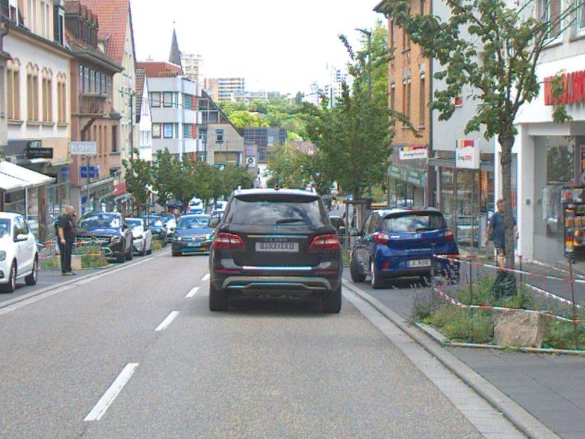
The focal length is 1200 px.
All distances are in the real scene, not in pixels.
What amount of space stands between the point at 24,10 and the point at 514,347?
3762cm

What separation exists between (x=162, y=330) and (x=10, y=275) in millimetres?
8850

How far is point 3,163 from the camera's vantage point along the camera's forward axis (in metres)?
39.4

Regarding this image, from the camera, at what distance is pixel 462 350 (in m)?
12.3

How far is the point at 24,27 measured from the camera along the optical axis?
46.2 m

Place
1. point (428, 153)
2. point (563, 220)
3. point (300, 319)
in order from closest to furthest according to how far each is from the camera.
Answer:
point (300, 319), point (563, 220), point (428, 153)

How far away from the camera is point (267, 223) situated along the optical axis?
16398mm

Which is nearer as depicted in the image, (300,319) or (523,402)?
(523,402)

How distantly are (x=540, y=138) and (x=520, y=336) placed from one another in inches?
679

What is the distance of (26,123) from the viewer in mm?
46655

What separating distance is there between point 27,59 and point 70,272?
19.0m

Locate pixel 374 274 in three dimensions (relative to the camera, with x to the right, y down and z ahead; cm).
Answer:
(159, 101, 2316)

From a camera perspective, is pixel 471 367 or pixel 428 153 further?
pixel 428 153

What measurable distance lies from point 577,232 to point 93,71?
149ft

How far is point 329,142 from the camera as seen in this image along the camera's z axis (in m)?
34.8

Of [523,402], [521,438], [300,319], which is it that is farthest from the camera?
[300,319]

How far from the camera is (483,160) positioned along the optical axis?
35529mm

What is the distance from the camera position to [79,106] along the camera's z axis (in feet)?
201

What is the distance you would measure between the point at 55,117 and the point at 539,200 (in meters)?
30.1

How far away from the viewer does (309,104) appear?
3534 centimetres

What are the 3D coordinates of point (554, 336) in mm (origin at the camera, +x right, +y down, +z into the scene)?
(2732, 1163, 12508)

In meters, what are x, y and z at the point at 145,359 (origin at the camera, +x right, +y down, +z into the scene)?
(-1.42, 1.29, 11.63)

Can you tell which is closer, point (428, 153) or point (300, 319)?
point (300, 319)
